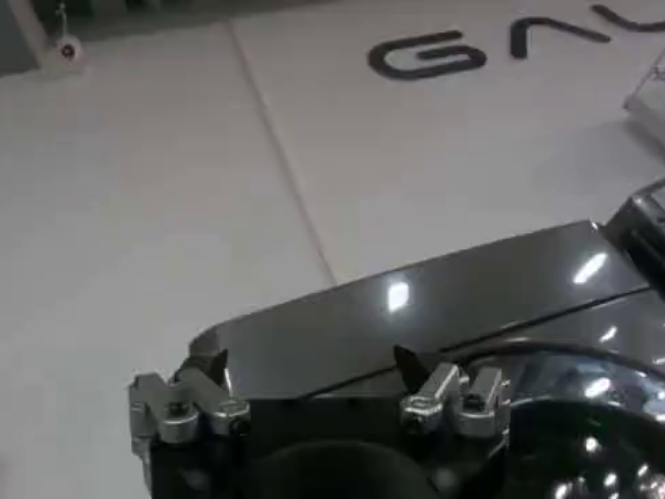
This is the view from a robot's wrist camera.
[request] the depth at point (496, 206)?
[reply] ~161 cm
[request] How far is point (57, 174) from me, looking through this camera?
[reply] ~161 cm
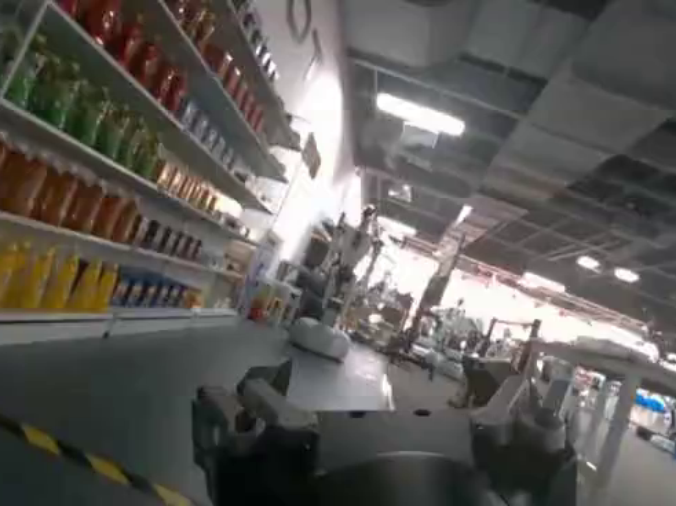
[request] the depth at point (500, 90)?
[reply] ~494 cm
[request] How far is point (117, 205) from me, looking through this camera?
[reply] ~193 cm
